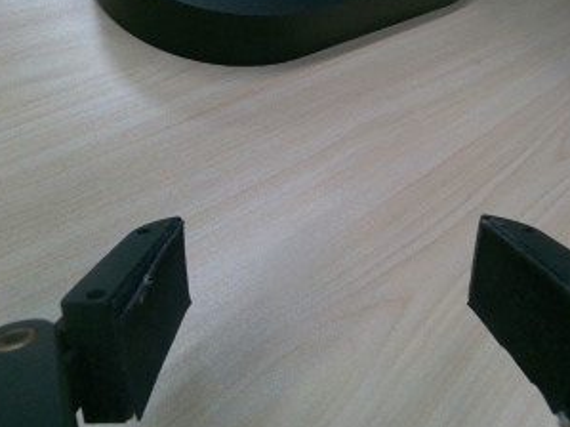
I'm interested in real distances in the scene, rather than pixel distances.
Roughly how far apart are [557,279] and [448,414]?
9.5 centimetres

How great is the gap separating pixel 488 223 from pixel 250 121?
0.429ft

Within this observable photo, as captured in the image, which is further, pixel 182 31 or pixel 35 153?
pixel 182 31

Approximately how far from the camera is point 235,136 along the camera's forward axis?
0.624 feet

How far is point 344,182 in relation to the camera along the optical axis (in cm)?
18.9

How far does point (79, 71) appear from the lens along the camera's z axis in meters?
0.19

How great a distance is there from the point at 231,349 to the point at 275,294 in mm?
26

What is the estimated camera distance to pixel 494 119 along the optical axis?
0.778 feet

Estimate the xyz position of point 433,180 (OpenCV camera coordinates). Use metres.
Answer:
(0.073, -0.016, 0.201)

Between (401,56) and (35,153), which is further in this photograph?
(401,56)

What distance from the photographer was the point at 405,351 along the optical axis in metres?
0.15

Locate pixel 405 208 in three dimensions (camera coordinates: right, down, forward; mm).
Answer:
(55, -2, 188)

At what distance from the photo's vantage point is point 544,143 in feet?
0.77

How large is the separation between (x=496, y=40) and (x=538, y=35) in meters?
0.04

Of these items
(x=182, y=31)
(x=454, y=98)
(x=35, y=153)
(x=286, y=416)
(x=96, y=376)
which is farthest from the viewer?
(x=454, y=98)

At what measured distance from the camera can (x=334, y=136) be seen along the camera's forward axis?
20.3cm

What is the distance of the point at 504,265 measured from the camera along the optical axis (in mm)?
86

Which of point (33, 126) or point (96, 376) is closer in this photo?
point (96, 376)

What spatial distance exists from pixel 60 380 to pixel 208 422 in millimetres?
84

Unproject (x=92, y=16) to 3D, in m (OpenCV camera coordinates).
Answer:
(-0.099, -0.101, 0.213)

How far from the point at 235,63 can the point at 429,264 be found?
13.8 centimetres

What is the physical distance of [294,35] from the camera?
21.3 centimetres

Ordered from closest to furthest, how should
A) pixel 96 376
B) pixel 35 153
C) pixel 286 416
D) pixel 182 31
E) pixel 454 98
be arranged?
pixel 96 376, pixel 286 416, pixel 35 153, pixel 182 31, pixel 454 98
